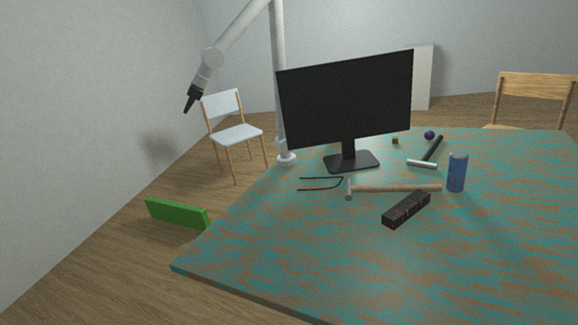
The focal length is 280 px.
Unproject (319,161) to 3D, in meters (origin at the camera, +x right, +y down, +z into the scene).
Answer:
(0.140, -0.004, 1.282)

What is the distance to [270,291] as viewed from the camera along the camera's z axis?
0.70m

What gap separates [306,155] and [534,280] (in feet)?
2.99

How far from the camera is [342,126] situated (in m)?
1.15

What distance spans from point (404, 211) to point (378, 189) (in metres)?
0.16

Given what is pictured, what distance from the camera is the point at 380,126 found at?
116.5cm

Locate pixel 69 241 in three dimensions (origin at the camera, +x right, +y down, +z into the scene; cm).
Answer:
(-176.6, 63.7, 226.1)

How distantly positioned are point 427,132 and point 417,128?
0.530 ft

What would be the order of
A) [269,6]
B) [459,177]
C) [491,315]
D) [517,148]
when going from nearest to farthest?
[491,315] → [459,177] → [269,6] → [517,148]

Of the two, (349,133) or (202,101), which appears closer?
(349,133)

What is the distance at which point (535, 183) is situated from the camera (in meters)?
0.92

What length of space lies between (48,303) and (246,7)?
7.225 feet

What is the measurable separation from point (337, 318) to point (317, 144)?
703mm

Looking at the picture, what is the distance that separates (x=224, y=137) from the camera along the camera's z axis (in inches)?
110.15

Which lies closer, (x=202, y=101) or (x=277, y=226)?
(x=277, y=226)

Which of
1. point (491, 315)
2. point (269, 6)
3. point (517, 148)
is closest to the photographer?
point (491, 315)

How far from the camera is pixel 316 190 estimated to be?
107.3 centimetres

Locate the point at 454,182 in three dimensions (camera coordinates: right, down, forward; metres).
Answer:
(0.544, 0.067, 0.921)

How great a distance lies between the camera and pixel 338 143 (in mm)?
1427

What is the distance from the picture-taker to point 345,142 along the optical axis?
1.20m

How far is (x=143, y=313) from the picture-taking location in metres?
1.65

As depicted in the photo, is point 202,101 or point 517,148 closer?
point 517,148

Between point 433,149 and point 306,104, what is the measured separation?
1.883 ft
